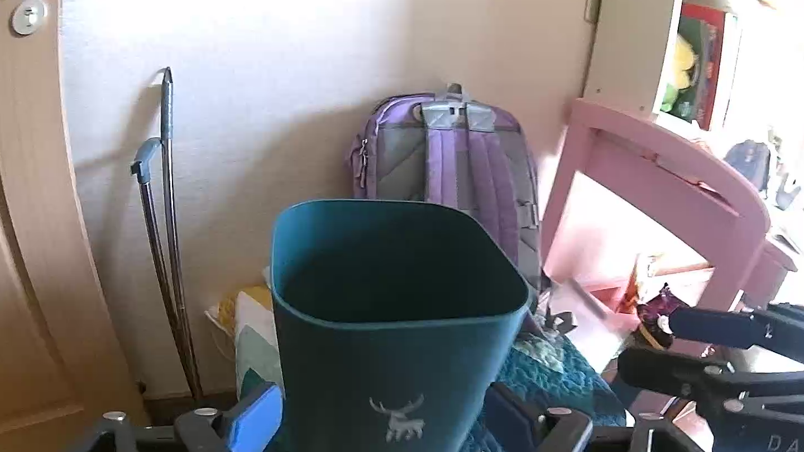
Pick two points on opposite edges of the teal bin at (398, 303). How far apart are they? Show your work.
True size ≈ 19.1 cm
Edges: (279, 353), (515, 334)
Size in pixels = √((515 − 279)² + (353 − 334)²) = 237 px
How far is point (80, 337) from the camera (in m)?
0.602
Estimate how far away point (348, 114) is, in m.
0.667
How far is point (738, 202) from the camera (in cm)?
44.2
